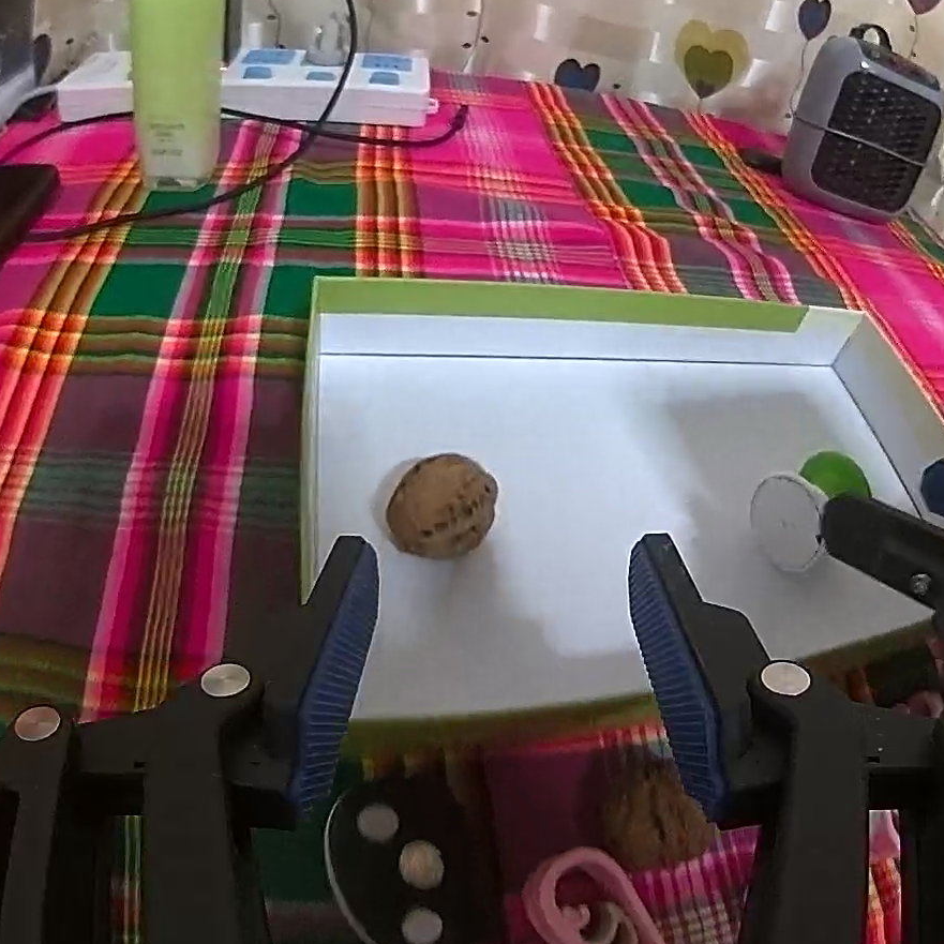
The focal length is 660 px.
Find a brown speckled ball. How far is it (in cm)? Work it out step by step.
Position in the image: (439, 513)
Edges: (429, 557), (455, 454)
Apparent size = √((455 − 429)² + (557 − 454)²) = 106 px
True size ≈ 2.9 cm
Distance = focal length × true size / apparent size = 660 × 2.9 / 106 = 18.1 cm
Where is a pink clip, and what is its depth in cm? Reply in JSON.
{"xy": [558, 924], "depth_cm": 10.6}
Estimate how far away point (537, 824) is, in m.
0.137
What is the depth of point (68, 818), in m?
0.050
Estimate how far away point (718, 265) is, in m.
0.338
